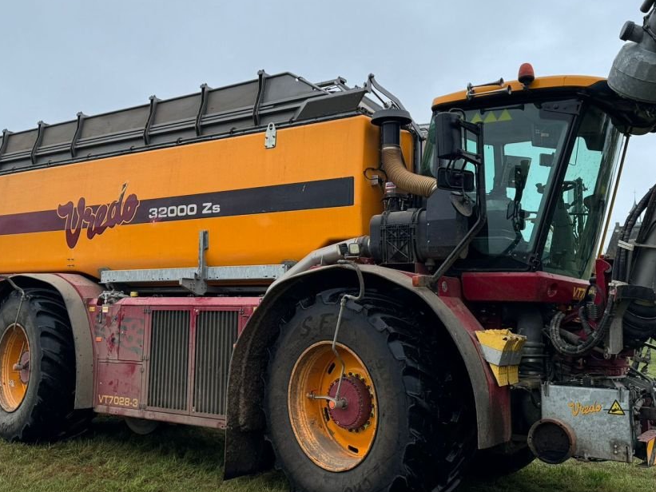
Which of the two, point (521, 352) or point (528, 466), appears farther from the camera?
point (528, 466)

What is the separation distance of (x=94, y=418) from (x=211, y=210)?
11.5 feet

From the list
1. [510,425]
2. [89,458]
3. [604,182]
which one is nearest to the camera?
[510,425]

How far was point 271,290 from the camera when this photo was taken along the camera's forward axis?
5.34 meters

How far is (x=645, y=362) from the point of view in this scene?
5345mm

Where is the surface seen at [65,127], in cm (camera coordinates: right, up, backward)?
(-310, 140, -843)

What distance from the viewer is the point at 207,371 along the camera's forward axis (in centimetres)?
604

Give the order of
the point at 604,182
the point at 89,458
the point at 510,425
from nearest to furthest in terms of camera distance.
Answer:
the point at 510,425 → the point at 604,182 → the point at 89,458

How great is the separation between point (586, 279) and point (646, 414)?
3.70 feet

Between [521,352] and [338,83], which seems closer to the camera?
[521,352]

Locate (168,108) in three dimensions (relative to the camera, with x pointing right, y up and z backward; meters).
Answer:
(-1.63, 1.41, -7.36)

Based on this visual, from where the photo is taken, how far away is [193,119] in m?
7.00

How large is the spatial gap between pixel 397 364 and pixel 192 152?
10.3ft

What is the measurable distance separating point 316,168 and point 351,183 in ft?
1.21

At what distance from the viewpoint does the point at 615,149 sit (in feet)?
17.9

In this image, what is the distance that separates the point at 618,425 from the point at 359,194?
2314 millimetres

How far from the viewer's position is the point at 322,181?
572 cm

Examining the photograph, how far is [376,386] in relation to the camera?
15.5 ft

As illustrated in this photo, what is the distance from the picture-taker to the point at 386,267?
17.1 ft

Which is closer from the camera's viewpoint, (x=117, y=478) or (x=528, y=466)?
(x=117, y=478)

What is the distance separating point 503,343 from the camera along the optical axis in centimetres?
454

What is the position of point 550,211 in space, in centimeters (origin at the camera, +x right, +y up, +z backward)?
(150, 24, -507)

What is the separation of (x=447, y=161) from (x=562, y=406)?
1.80 m
